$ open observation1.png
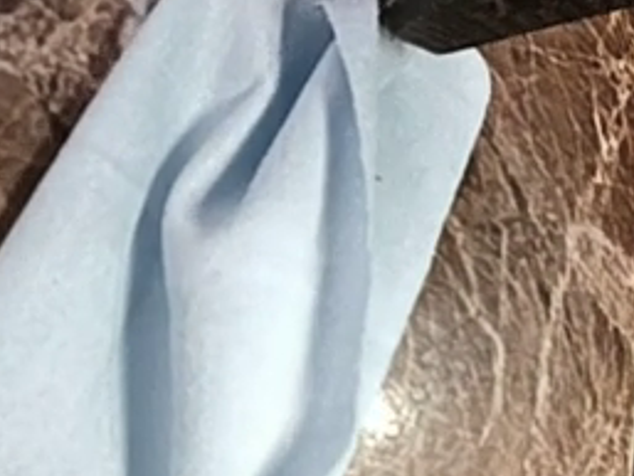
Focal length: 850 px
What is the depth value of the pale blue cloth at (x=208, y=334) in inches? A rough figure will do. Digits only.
4
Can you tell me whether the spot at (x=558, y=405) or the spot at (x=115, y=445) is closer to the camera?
spot at (x=115, y=445)
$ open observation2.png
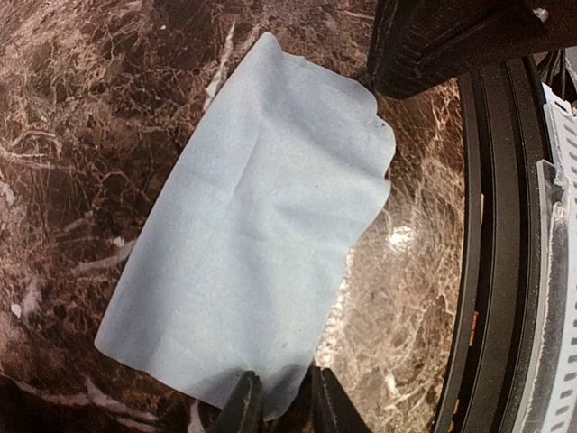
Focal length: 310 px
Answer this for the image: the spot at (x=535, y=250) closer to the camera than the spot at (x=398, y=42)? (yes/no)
No
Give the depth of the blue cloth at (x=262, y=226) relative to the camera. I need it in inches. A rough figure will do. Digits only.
4
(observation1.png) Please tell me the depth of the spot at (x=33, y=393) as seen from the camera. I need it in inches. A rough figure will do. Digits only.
4
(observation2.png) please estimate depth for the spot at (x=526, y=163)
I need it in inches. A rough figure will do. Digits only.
5
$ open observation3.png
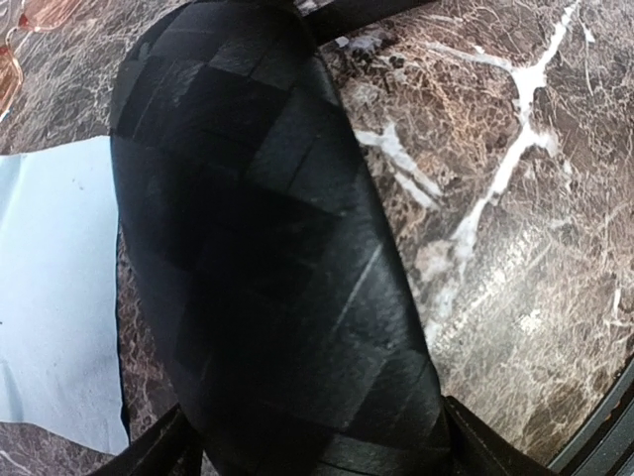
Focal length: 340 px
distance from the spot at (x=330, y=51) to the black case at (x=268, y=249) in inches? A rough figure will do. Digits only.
4
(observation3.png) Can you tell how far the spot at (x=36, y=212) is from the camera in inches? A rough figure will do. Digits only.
5
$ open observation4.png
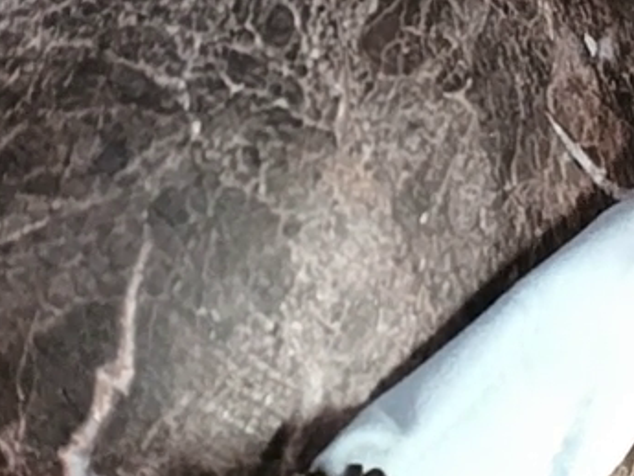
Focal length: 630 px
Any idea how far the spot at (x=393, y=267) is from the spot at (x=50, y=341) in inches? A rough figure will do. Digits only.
2
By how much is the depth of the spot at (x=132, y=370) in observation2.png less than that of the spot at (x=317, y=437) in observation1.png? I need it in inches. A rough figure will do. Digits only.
1
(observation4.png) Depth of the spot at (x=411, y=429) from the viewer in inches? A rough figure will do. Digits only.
4
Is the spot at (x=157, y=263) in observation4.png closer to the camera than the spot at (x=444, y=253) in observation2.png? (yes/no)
Yes
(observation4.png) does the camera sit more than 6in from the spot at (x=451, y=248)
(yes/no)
No
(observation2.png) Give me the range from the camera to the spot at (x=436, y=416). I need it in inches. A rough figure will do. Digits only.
4
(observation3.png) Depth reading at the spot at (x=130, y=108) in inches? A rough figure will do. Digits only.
3
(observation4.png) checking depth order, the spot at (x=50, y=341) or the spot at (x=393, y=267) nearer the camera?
spot at (x=50, y=341)
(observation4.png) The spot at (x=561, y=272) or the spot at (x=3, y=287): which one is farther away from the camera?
spot at (x=561, y=272)
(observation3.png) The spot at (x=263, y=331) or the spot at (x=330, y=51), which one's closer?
spot at (x=263, y=331)
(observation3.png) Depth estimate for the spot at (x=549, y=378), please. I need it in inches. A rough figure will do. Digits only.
4
